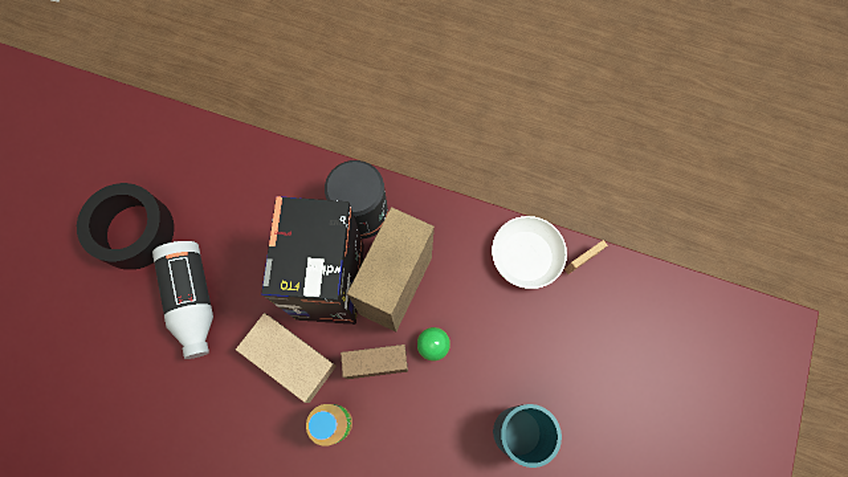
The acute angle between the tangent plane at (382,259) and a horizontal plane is 0 deg.
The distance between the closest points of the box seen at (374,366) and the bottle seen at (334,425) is 34 millimeters.
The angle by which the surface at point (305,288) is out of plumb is 90 deg.
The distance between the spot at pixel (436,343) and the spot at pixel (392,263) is 145 millimeters.
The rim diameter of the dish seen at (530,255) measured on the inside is 97 millimeters.
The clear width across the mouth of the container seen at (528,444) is 59 millimeters.
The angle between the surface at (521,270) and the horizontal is 1 deg.
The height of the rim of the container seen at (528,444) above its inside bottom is 92 millimeters.
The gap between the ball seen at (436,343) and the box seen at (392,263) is 31 millimeters.
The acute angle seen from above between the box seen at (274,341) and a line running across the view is 35 deg.
